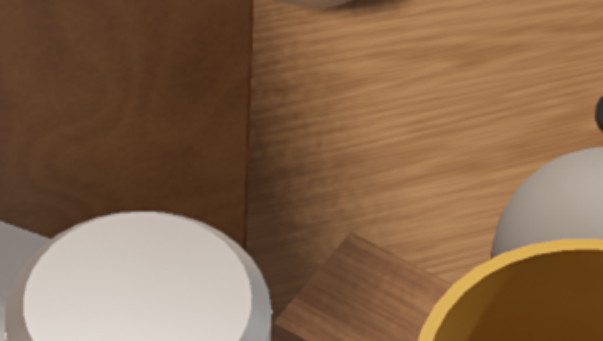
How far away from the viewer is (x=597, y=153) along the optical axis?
458 millimetres

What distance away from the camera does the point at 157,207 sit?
1.528ft

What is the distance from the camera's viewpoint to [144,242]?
334mm

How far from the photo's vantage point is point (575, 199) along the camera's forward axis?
444 mm

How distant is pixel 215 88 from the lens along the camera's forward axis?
0.44m
